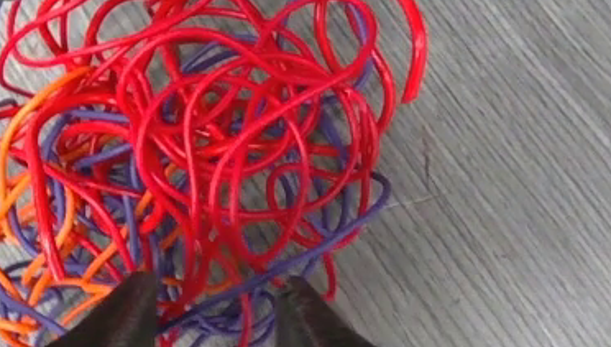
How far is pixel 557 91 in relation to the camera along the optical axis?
7.57 inches

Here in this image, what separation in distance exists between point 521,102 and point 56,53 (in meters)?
0.124

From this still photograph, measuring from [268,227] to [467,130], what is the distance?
62 mm

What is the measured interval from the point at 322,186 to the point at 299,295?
4.5 centimetres

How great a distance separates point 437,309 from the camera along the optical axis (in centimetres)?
18.6

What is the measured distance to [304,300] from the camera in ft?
0.411

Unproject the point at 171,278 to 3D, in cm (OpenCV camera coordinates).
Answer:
(-2.9, 2.3, 15.2)

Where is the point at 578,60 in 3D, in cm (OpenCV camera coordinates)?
(7.0, -2.9, 19.3)

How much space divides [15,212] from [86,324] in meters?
0.070

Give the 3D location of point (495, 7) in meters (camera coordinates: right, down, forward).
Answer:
(0.050, -0.044, 0.197)

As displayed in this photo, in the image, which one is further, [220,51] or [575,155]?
[575,155]

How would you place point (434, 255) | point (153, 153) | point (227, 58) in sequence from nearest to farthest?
1. point (153, 153)
2. point (227, 58)
3. point (434, 255)

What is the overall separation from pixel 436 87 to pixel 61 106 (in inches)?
3.87

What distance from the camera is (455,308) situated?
0.186m

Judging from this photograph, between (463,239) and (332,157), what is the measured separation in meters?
0.044

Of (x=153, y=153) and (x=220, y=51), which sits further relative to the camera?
(x=220, y=51)

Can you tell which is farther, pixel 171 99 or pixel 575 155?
pixel 575 155

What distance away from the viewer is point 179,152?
0.144 meters

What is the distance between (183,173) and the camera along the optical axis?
148 mm

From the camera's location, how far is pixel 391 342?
0.610 ft

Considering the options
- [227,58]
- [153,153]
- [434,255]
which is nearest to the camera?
[153,153]

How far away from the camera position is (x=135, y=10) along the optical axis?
0.665 ft

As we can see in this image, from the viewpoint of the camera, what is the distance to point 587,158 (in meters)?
0.189
